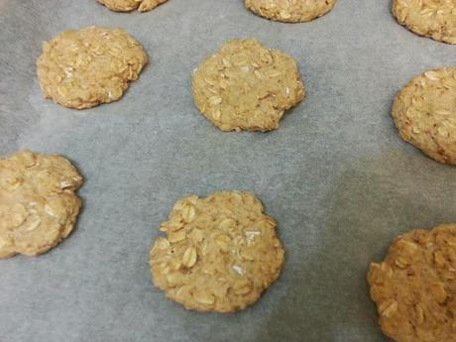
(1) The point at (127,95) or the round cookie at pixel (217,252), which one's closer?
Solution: The round cookie at pixel (217,252)
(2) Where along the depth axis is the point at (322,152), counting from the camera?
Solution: 37.4 centimetres
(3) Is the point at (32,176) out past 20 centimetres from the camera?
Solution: Yes
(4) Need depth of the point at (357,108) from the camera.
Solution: 38.9 centimetres
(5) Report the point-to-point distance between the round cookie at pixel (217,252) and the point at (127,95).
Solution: 12.2 centimetres
